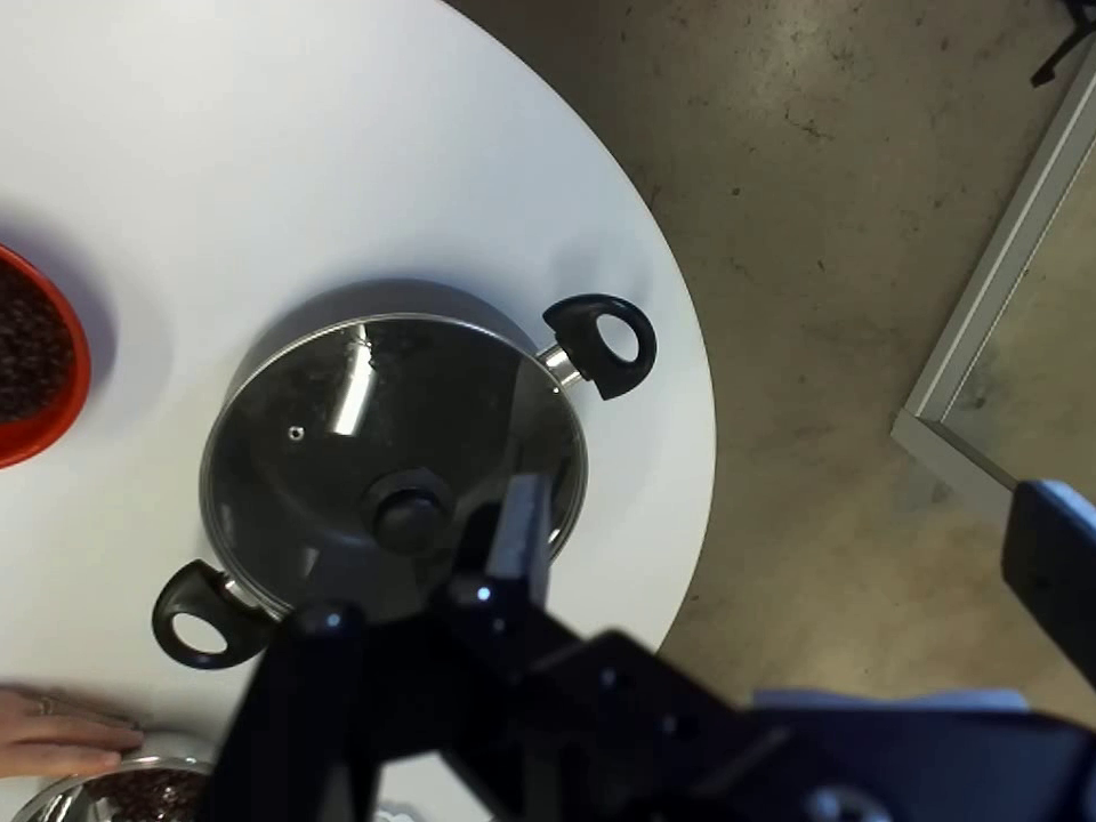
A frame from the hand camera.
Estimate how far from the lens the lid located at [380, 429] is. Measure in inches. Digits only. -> 20.6
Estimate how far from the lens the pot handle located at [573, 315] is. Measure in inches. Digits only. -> 21.0
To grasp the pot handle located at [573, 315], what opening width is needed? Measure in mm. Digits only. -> 57
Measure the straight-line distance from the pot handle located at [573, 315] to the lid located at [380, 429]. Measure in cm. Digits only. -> 14.1
